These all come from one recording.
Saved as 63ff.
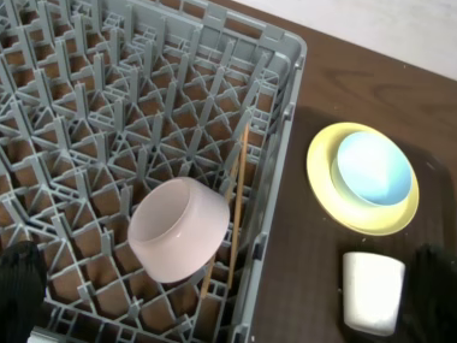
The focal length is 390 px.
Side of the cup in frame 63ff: right.
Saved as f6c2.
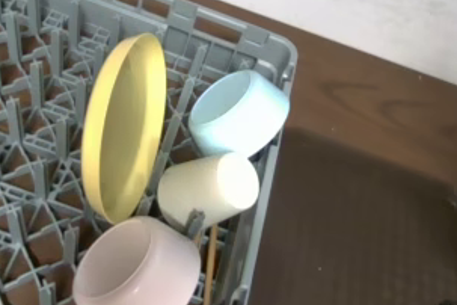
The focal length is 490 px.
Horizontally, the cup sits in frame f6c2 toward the left.
